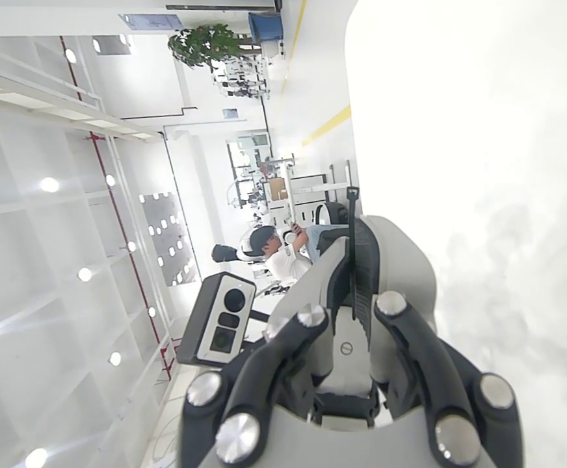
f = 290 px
- the depth at the point at [125, 303]?
- 5.87m.
- farther from camera: the point at [272, 260] than the point at [178, 132]? Reply YES or NO.
- NO.
- Is the point at [465, 95] nearer the camera than the point at [48, 177] is? Reply YES or NO.
- YES.
- How far into the scene is the point at [13, 321], counting from the camera?
- 4.19m.
- Camera-to-point at [199, 240] range?
- 6.79m.
- Give an estimate of the distance between the point at [13, 321] and the point at [199, 240].
- 3.05m.
